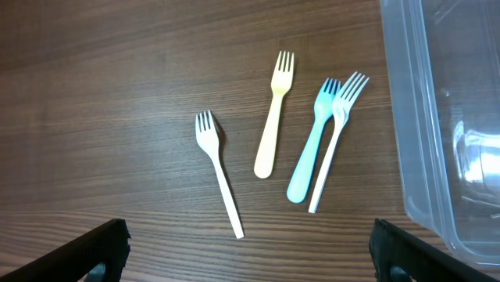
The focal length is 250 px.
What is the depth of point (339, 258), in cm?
28.8
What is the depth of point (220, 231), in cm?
31.7
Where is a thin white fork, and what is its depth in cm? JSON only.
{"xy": [207, 138], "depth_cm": 32.2}
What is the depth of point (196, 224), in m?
0.32
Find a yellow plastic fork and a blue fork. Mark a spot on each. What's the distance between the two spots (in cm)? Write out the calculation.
Yellow plastic fork: at (283, 69), depth ≈ 32.7 cm
Blue fork: at (302, 173), depth ≈ 30.3 cm
Gap in the image plane ≈ 13.2 cm
Depth gap = 32.7 - 30.3 = 2.4 cm
Straight-line distance = √(gap in the image plane² + depth gap²) = √(13.2² + 2.4²) = 13.4 cm
